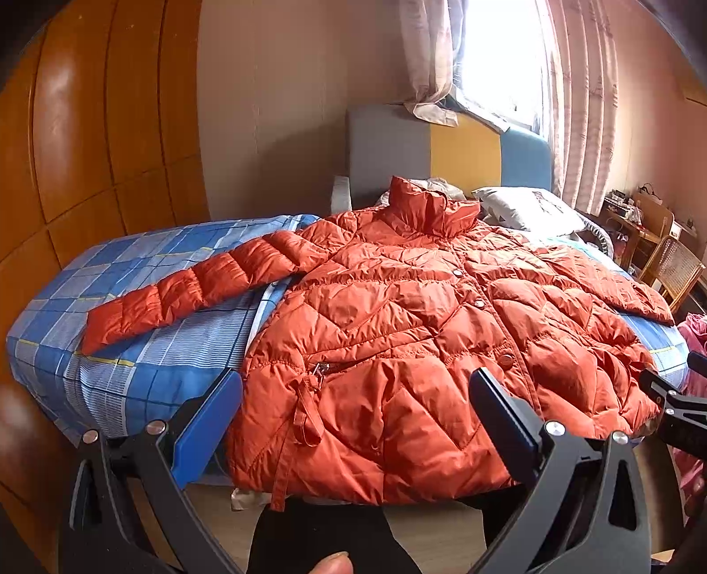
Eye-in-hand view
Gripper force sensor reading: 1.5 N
(1) Please tell me the depth of the orange quilted puffer jacket near 399,326 as seen from the camera.
Solution: 30 cm
(2) Let me know whether the blue checked sheet near 145,352 is farther from the camera than 20 cm.
Solution: yes
(3) Where along the depth axis is point 203,244, counting from the camera?
Solution: 53 cm
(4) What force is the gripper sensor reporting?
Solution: The gripper force sensor is reporting 1.5 N.
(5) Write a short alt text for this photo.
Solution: An orange-red puffer jacket is spread out on a bed with a blue checked sheet, with black gripper jaws in front of it.
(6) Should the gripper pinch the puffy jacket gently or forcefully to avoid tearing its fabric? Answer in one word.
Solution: Gently
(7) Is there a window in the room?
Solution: Yes, there is a bright window with curtains beside it.
(8) Depth to point 582,338, please.
Solution: 26 cm
